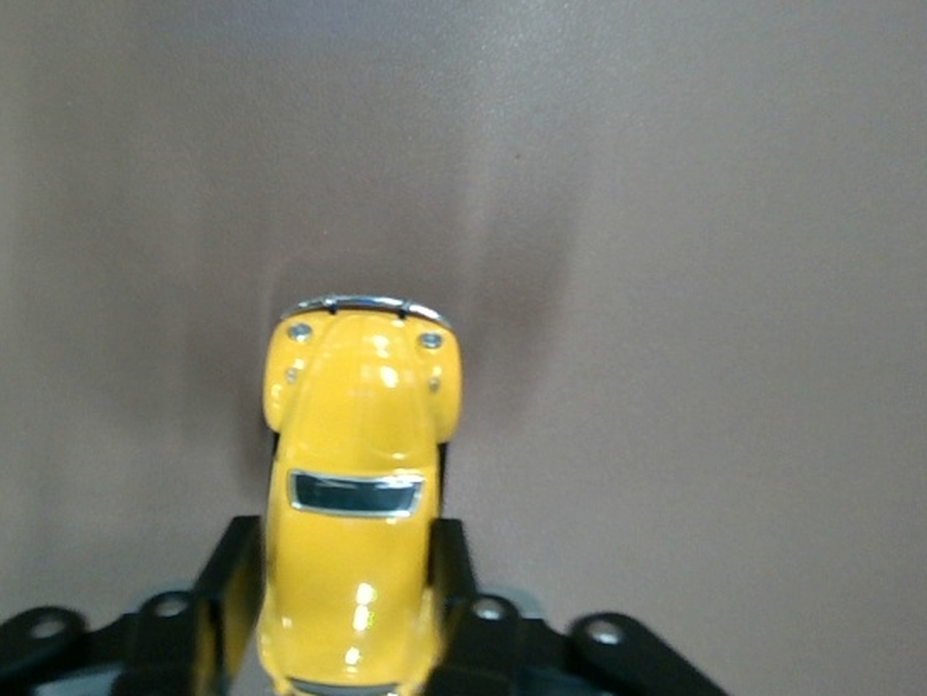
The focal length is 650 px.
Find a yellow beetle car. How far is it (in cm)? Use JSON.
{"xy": [363, 374], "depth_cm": 14.7}
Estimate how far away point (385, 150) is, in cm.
16.2
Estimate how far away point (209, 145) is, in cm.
16.1
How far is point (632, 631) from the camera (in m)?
0.106
